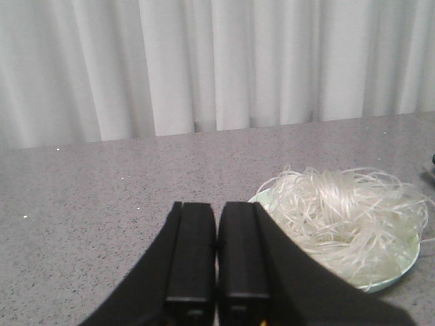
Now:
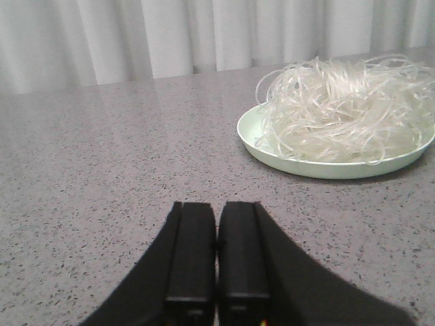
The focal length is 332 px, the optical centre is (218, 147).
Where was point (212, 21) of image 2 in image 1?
[213, 84]
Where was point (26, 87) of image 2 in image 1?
[32, 141]
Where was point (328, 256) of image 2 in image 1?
out of view
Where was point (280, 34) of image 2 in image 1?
[277, 96]
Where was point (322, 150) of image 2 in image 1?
hidden
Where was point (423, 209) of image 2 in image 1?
out of view
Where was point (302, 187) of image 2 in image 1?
hidden
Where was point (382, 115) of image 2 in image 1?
[370, 242]
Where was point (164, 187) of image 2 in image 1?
hidden
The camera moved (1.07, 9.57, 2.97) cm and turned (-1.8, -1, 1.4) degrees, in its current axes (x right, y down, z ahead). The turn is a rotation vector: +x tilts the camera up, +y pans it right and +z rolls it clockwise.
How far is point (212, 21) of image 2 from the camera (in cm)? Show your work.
Match in image 1: (213, 84)
Lens distortion: small
Corrected for the turn = (213, 84) rotated by (1.8, 1, -1.4) degrees = (217, 73)
Disparity in y = 73 - 21 = 52 px
Pixels from centre = 73 - 147 = -74 px
Depth = (focal length * move down - pixels from centre * move ahead) / disparity = (332 * 9.57 - (-74) * 2.97) / 52 = (3177.24 - (-219.78)) / 52 = 3397.02 / 52 = 65.3 cm
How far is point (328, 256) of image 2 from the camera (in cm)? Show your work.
Match in image 1: out of view, so can't triangulate
Estimated depth ~ 20.1 cm
